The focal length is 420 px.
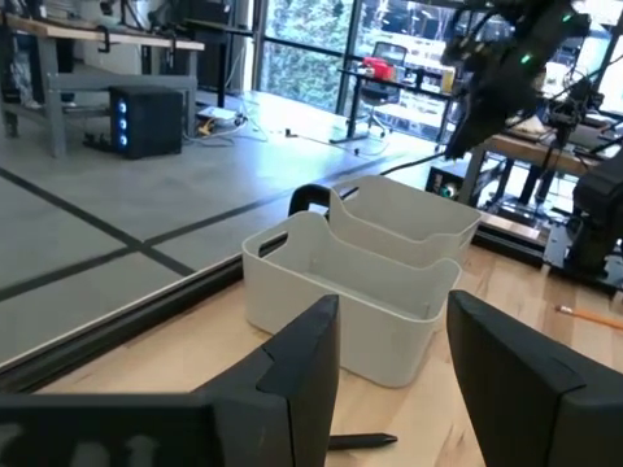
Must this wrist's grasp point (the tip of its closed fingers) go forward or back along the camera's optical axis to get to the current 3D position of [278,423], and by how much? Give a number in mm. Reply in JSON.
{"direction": "back", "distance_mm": 53}

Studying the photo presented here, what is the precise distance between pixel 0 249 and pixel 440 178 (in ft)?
7.119

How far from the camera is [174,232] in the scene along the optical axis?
2.254 m

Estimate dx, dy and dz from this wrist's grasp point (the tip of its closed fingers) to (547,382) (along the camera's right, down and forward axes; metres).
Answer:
(0.013, 0.002, -0.050)

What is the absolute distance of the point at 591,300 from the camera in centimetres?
55.7

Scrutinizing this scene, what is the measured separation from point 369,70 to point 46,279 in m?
3.292

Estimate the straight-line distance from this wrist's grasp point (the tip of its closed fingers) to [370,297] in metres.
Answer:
0.394

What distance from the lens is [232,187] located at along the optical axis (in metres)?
2.962

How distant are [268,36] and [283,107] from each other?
77.0cm

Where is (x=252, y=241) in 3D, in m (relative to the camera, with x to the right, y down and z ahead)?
(-0.057, 0.008, 0.423)

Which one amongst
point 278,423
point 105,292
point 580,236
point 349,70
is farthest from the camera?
point 349,70

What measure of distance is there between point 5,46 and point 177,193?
156.5 centimetres

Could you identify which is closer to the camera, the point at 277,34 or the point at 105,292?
the point at 105,292

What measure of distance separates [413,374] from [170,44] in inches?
135.28

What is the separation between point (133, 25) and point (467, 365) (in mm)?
3847

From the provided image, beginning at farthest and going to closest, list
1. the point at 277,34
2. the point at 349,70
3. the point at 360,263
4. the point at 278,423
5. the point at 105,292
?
1. the point at 277,34
2. the point at 349,70
3. the point at 105,292
4. the point at 360,263
5. the point at 278,423

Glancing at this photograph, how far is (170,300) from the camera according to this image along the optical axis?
42.0 cm

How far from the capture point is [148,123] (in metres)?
3.146

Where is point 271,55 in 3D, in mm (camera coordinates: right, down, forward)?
(-433, -2016, 4822)

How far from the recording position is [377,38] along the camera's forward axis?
13.683ft

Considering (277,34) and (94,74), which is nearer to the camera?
(94,74)

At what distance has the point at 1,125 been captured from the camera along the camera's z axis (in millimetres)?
3424

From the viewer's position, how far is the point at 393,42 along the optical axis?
3.970 metres

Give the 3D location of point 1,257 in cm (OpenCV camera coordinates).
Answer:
(-128.2, 10.1, 187.5)

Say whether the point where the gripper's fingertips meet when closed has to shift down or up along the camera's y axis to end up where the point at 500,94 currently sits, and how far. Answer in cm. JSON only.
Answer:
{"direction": "up", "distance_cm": 17.2}

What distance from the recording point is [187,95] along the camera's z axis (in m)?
3.504

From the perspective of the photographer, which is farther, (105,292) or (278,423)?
(105,292)
